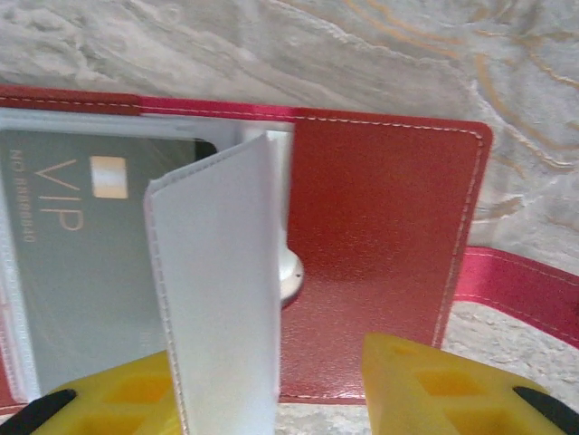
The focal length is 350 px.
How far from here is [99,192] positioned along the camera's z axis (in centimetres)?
9.3

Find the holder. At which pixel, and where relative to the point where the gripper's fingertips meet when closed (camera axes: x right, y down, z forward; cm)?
(380, 246), offset (2.8, -2.6, 2.1)

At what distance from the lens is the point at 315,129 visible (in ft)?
0.331

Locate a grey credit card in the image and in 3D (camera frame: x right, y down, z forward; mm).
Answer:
[82, 236], at (-57, 5, 96)

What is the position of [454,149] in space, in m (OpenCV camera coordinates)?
(0.049, -0.021, 0.106)

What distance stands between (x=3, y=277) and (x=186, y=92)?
0.241 feet

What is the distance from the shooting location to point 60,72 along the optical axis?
0.307 ft

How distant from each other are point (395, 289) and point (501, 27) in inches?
3.36

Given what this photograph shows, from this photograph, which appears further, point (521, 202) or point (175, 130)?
point (521, 202)

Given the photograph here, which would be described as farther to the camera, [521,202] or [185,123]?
[521,202]

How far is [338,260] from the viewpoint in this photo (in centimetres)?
11.4

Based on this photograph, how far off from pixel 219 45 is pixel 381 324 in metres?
0.102

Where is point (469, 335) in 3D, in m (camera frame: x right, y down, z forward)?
(0.069, 0.045, 0.135)

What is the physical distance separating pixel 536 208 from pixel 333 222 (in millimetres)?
73

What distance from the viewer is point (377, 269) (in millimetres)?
117

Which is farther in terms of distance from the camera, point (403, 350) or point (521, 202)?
point (521, 202)

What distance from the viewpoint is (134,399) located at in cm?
7.1

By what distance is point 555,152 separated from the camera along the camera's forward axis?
0.378ft

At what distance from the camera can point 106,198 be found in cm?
9.3
